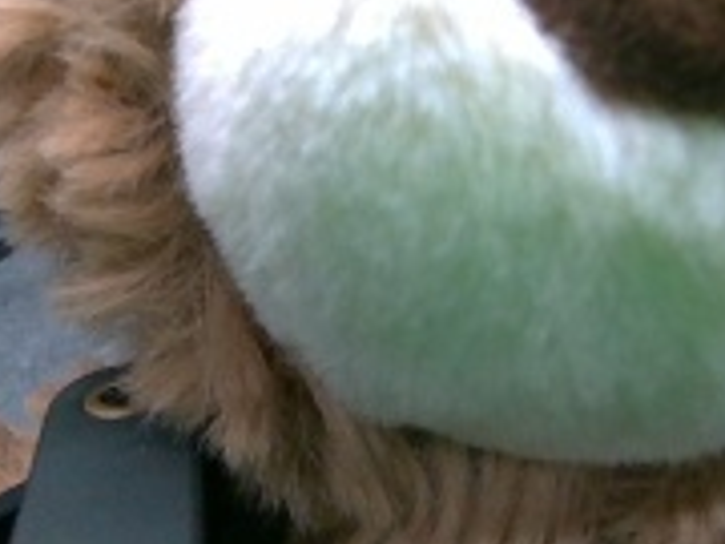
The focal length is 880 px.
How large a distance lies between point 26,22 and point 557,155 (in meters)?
0.041

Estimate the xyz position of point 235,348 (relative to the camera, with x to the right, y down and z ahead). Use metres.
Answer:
(-0.010, 0.006, 0.070)

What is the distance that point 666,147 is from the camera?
0.049m

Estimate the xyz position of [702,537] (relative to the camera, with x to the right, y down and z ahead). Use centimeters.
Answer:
(2.8, 2.2, 7.0)

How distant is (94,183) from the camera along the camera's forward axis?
6.7cm

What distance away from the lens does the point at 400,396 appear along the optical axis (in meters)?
0.064

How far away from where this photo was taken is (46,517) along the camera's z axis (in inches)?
2.66

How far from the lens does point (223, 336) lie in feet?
0.231

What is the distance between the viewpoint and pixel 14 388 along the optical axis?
141.6cm

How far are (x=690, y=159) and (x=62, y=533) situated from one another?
50mm

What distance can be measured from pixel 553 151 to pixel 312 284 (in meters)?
0.019

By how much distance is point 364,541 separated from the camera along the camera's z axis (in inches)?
2.87

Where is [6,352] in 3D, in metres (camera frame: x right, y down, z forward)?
(-0.569, 0.126, 1.479)

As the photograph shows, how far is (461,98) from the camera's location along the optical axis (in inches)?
1.99

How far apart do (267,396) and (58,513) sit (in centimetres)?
1.7

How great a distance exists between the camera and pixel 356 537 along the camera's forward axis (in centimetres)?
7.3
